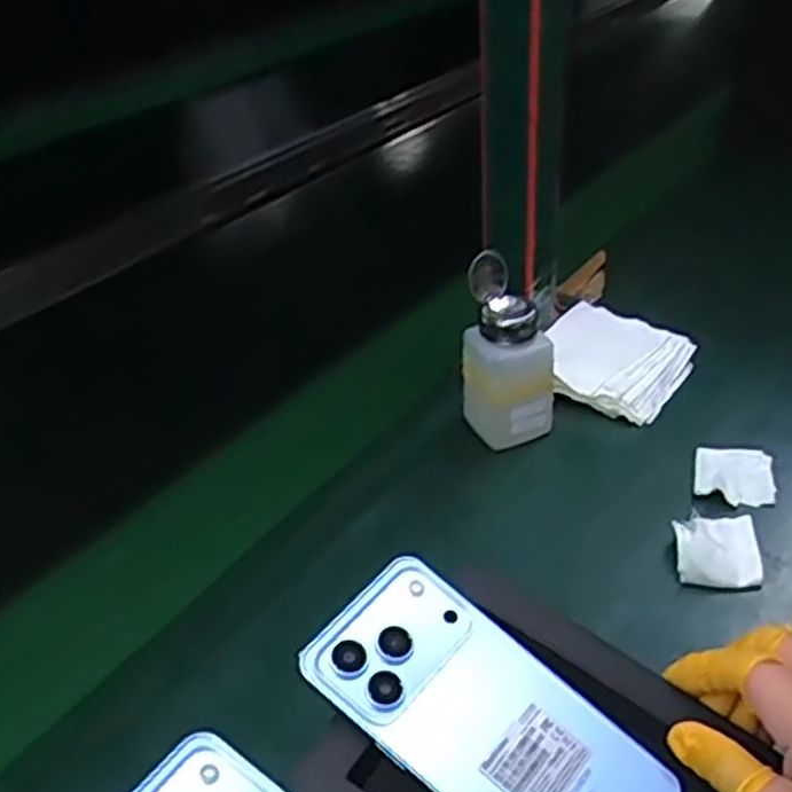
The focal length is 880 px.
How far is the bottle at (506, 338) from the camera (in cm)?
61.6
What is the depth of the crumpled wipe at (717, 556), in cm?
55.3
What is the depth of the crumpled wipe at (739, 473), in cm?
61.2
